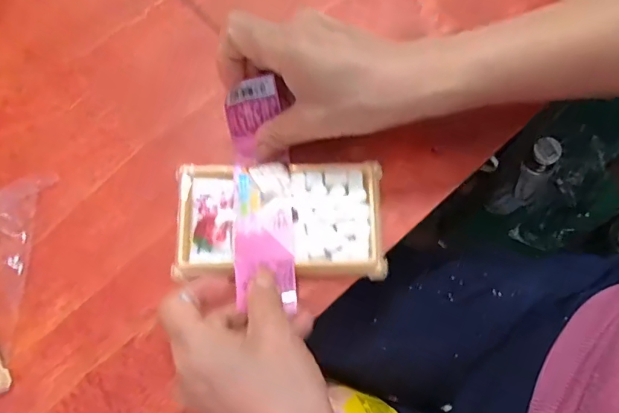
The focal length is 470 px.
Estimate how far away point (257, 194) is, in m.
0.292
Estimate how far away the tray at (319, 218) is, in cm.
31.0
